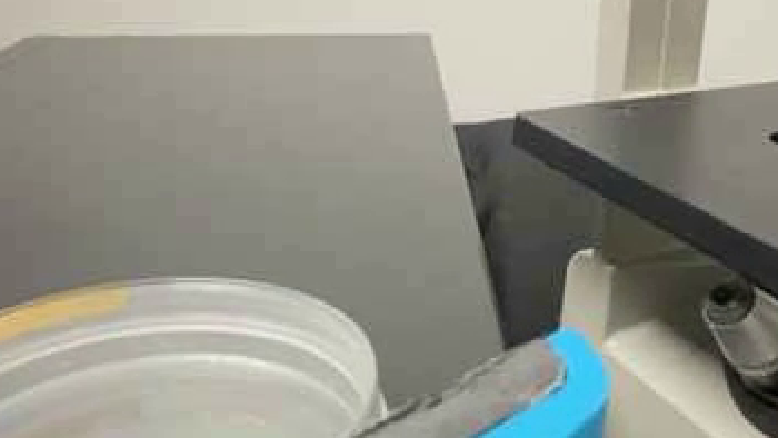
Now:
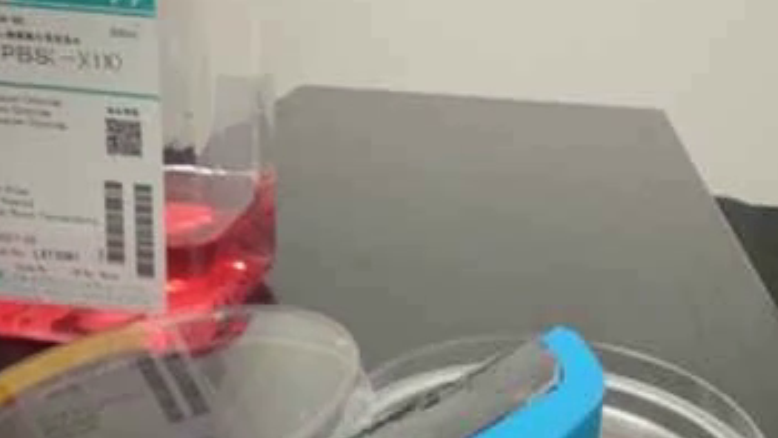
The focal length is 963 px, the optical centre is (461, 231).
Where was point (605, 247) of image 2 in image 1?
[316, 190]
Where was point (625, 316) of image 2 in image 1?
[312, 266]
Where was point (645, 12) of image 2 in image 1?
out of view
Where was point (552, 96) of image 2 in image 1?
[348, 29]
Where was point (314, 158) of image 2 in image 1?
[8, 119]
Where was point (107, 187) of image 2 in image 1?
out of view
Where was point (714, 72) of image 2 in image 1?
out of view
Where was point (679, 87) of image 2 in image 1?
[475, 11]
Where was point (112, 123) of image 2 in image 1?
out of view
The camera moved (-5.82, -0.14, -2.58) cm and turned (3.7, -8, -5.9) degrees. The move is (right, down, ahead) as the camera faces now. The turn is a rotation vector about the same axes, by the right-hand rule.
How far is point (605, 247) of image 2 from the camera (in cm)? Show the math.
Match in image 1: (316, 190)
Lens distortion: small
With the camera's turn undone = (316, 190) rotated by (-3.7, 8, 5.9) degrees = (453, 245)
Shift in x = 453 − 605 = -152 px
Pixels from centre = 453 − 461 = -8 px
Depth = (focal length × move right − pixels from centre × move ahead) / shift = (963 × (-5.82) − (-8) × (-2.58)) / (-152) = (-5604.66 − 20.64) / (-152) = -5625.3 / (-152) = 37.0 cm
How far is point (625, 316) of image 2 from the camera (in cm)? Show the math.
Match in image 1: (312, 266)
Lens distortion: small
With the camera's turn undone = (312, 266) rotated by (-3.7, 8, 5.9) degrees = (441, 319)
Shift in x = 441 − 625 = -184 px
Pixels from centre = 441 − 461 = -20 px
Depth = (focal length × move right − pixels from centre × move ahead) / shift = (963 × (-5.82) − (-20) × (-2.58)) / (-184) = (-5604.66 − 51.6) / (-184) = -5656.26 / (-184) = 30.7 cm
